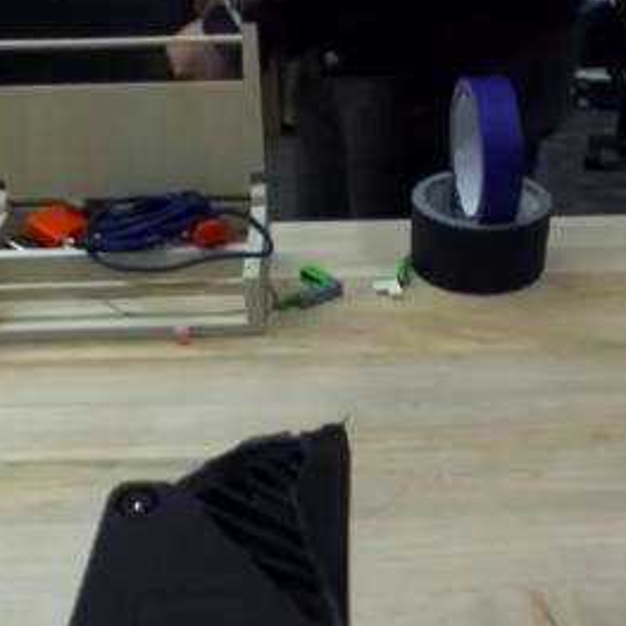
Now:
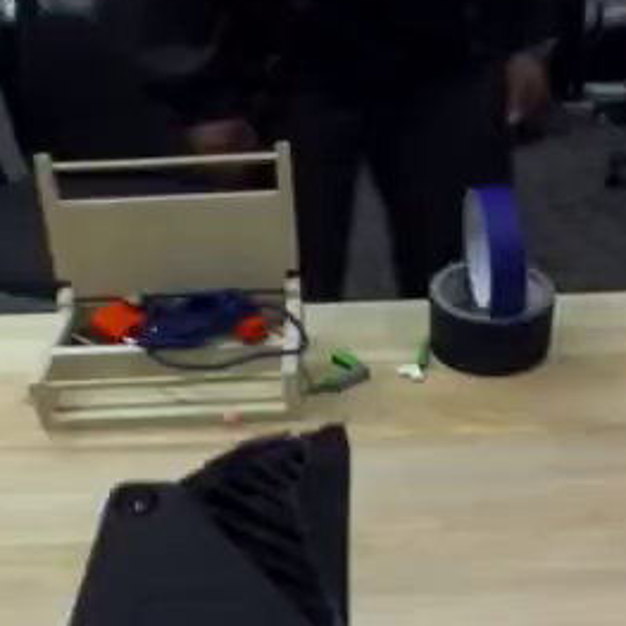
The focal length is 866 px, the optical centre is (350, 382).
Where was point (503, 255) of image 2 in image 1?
[497, 154]
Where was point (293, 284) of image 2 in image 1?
[259, 190]
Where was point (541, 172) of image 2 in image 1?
hidden
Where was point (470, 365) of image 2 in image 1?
[454, 280]
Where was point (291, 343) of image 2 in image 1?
[254, 247]
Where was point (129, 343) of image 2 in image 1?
[68, 246]
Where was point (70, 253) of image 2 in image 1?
[2, 149]
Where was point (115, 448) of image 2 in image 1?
[48, 363]
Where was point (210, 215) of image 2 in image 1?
[163, 105]
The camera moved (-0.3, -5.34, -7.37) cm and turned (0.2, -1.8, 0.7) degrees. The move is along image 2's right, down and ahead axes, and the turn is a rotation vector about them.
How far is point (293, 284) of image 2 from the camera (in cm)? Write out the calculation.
Match in image 1: (259, 190)
Lens distortion: small
With the camera's turn undone = (259, 190) rotated by (-0.2, 1.8, -0.7) degrees = (284, 195)
Shift in y = 195 - 284 = -89 px
Pixels from centre = 195 - 382 = -187 px
Depth = (focal length * move down - pixels from centre * move ahead) / shift = (866 * (-5.34) - (-187) * (-7.37)) / (-89) = (-4624.44 - 1378.19) / (-89) = -6002.63 / (-89) = 67.4 cm
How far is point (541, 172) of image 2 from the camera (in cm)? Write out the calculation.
Match in image 1: hidden, so can't triangulate
Depth: about 310.6 cm
